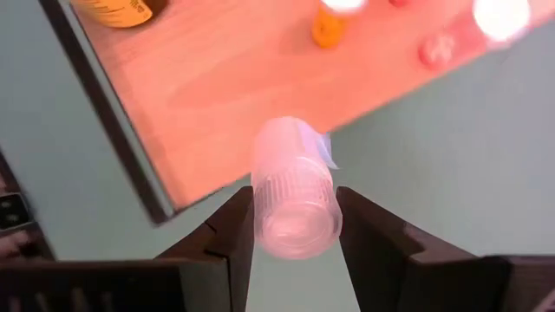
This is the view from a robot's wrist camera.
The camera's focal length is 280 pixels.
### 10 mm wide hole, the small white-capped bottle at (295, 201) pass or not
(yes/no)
no

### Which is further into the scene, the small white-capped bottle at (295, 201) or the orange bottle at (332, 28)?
the orange bottle

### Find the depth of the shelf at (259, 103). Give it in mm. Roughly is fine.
approximately 205 mm

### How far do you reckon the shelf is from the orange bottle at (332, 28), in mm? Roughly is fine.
approximately 70 mm

